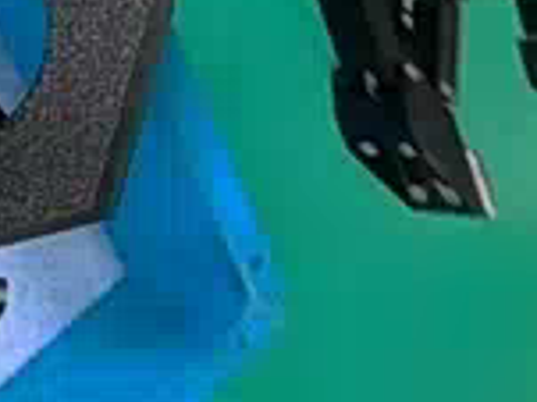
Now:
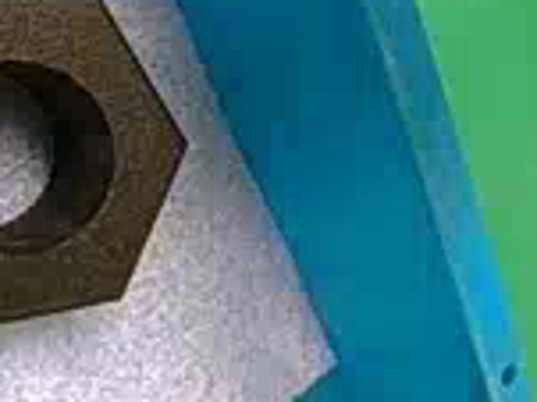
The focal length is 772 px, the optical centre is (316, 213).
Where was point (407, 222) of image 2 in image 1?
[160, 144]
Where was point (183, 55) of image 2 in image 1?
out of view
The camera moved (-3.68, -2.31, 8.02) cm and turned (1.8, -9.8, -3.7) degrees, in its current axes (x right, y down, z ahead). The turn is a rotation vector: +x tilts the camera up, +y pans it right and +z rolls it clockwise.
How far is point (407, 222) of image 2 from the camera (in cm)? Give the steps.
In image 1: (160, 144)
Lens distortion: small
Without the rotation = (160, 144) rotated by (-1.8, 9.8, 3.7) degrees = (298, 164)
Parallax in x = 298 - 407 = -109 px
Pixels from centre = 298 - 316 = -18 px
Depth = (focal length * move right - pixels from centre * move ahead) / parallax = (772 * (-3.68) - (-18) * 8.02) / (-109) = (-2840.96 - (-144.36)) / (-109) = -2696.6 / (-109) = 24.7 cm
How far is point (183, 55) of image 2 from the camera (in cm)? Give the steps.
In image 1: out of view, so can't triangulate
Depth ≈ 27.1 cm
